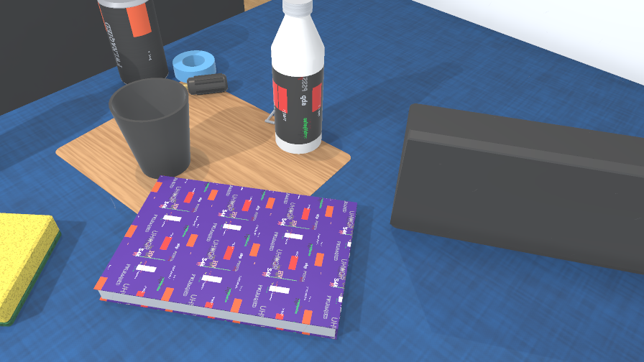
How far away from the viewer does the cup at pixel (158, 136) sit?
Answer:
approximately 50.1 cm
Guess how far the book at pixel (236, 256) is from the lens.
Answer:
approximately 45.6 cm
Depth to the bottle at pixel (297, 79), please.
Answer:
approximately 51.8 cm
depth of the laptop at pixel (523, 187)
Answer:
approximately 35.2 cm
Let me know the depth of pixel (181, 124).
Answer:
approximately 51.3 cm
